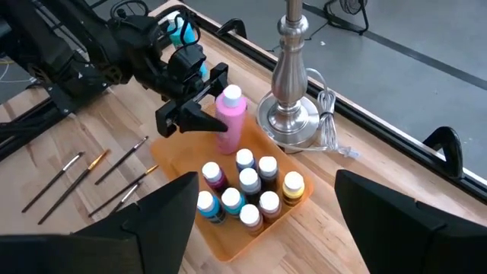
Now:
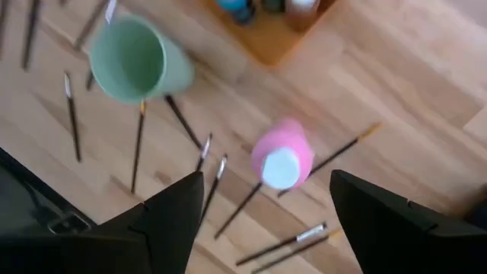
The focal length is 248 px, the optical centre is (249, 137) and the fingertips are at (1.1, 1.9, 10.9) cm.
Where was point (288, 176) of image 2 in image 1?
out of view
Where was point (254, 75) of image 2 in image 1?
[216, 265]
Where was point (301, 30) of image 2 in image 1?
[254, 235]
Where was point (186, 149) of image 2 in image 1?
out of view
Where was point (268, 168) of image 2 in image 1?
out of view
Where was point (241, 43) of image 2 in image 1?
[212, 237]
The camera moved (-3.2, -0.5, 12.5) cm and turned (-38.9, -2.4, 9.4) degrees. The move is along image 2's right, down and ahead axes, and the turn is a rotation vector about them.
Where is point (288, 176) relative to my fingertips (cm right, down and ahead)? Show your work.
Match in image 1: out of view, so can't triangulate
Depth by eye ≈ 17.1 cm
Right of the camera = (x - centre x) * depth / focal length = (288 - 249) * 17.1 / 248 = 2.7 cm
Down from the camera = (y - centre y) * depth / focal length = (176 - 137) * 17.1 / 248 = 2.7 cm
From the fingertips = (right, down, depth) - fingertips = (2.7, 2.7, 17.1) - (1.1, 1.9, 10.9) = (1.6, 0.8, 6.2) cm
Between the fingers? no
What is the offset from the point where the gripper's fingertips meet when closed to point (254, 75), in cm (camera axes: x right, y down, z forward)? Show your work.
Match in image 1: (216, 265)
Lens distortion: small
Without the rotation = (216, 265) rotated by (38.9, 2.4, -9.4) degrees = (235, 89)
Shift in x = 235 - 254 = -19 px
Pixels from centre = 235 - 249 = -14 px
Depth = (focal length * move right - pixels from centre * move ahead) / shift = (248 * (-3.2) - (-14) * 12.5) / (-19) = (-793.6 - (-175)) / (-19) = -618.6 / (-19) = 32.6 cm
Right of the camera = (x - centre x) * depth / focal length = (254 - 249) * 32.6 / 248 = 0.7 cm
Down from the camera = (y - centre y) * depth / focal length = (75 - 137) * 32.6 / 248 = -8.2 cm
From the fingertips = (right, down, depth) - fingertips = (0.7, -8.2, 32.6) - (1.1, 1.9, 10.9) = (-0.4, -10.1, 21.7) cm
Between the fingers? no
